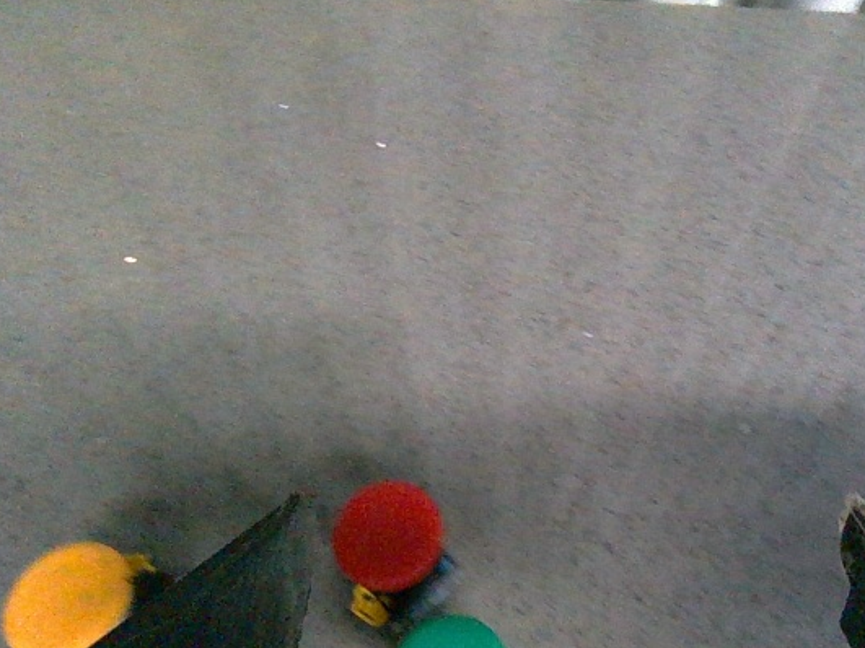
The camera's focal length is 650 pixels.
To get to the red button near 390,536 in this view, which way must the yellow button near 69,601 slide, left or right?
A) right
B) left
A)

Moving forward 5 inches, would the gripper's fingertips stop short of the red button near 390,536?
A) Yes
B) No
B)

